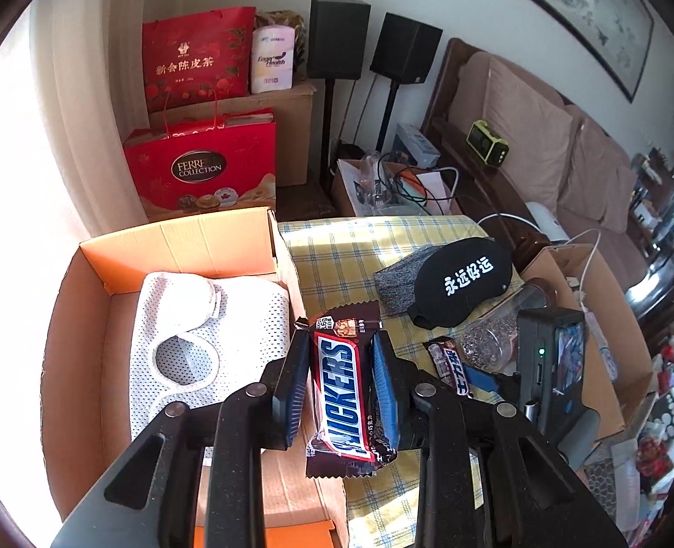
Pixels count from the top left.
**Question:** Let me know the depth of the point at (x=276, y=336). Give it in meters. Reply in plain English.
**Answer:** Depth: 0.218 m.

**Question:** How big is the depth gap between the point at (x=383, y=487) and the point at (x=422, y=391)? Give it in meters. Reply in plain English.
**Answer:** 0.113 m more distance.

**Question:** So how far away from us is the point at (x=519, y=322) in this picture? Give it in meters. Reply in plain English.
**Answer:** Estimated at 0.144 m.

